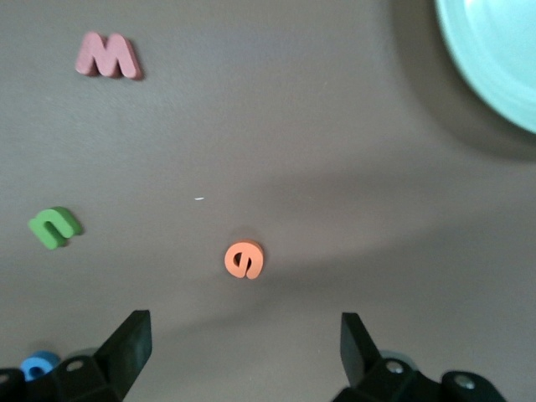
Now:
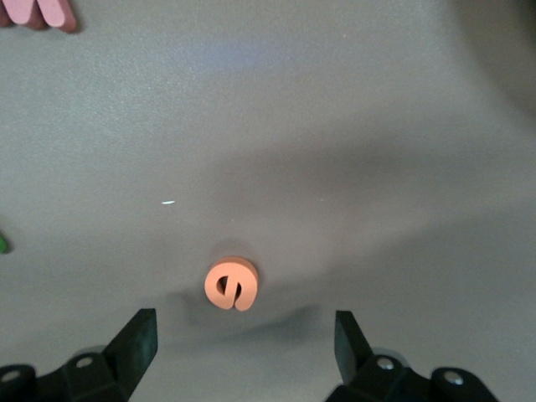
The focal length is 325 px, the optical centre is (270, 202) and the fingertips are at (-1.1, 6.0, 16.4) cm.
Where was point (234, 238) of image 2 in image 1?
[247, 225]
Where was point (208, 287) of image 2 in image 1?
[226, 261]
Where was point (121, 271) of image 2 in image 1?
[162, 249]
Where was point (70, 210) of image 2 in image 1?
[128, 203]
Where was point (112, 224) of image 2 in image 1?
[157, 213]
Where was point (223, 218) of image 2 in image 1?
[239, 210]
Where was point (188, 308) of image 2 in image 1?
[211, 277]
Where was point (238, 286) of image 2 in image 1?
[249, 260]
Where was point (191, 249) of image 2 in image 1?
[215, 232]
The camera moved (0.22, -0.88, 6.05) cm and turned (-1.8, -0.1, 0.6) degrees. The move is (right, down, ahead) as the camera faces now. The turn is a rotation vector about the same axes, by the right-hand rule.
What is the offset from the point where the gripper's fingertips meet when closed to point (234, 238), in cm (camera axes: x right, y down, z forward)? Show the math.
In image 1: (247, 225)
Lens distortion: small
Without the rotation = (247, 225) rotated by (1.8, 0.1, -0.6) degrees = (248, 215)
Parallax in y = 215 − 238 = -23 px
Pixels from centre = 215 − 202 = 13 px
Depth = (focal length × move down − pixels from centre × move ahead) / parallax = (325 × (-0.88) − 13 × 6.05) / (-23) = (-286 − 78.65) / (-23) = -364.65 / (-23) = 15.9 cm
Right of the camera = (x − centre x) × depth / focal length = (234 − 270) × 15.9 / 325 = -1.8 cm
Down from the camera = (y − centre y) × depth / focal length = (238 − 202) × 15.9 / 325 = 1.8 cm
From the fingertips = (right, down, depth) − fingertips = (-1.8, 1.8, 15.9) − (-1.1, 6.0, 16.4) = (-0.7, -4.2, -0.5) cm
Would closing now pinch that exact spot? no
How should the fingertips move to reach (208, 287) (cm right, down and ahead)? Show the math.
In image 1: (226, 261)
Lens distortion: small
Without the rotation = (226, 261) rotated by (1.8, 0.1, -0.6) degrees = (227, 251)
Parallax in y = 251 − 287 = -36 px
Pixels from centre = 251 − 202 = 49 px
Depth = (focal length × move down − pixels from centre × move ahead) / parallax = (325 × (-0.88) − 49 × 6.05) / (-36) = (-286 − 296.45) / (-36) = -582.45 / (-36) = 16.2 cm
Right of the camera = (x − centre x) × depth / focal length = (208 − 270) × 16.2 / 325 = -3.1 cm
Down from the camera = (y − centre y) × depth / focal length = (287 − 202) × 16.2 / 325 = 4.2 cm
From the fingertips = (right, down, depth) − fingertips = (-3.1, 4.2, 16.2) − (-1.1, 6.0, 16.4) = (-2.0, -1.8, -0.2) cm
Would closing now pinch that exact spot? maybe
